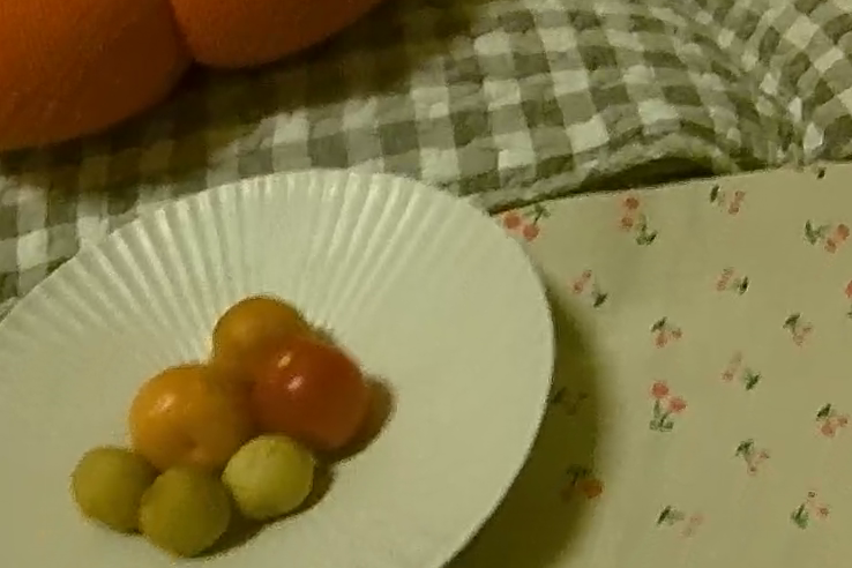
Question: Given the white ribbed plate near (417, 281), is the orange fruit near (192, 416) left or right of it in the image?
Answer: left

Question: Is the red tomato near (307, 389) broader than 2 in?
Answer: no

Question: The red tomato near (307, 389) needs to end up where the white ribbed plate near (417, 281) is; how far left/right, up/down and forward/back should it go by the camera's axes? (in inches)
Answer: 1.5 in right, 1.5 in up and 1.4 in forward

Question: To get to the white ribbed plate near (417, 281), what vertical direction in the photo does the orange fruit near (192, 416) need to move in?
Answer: up

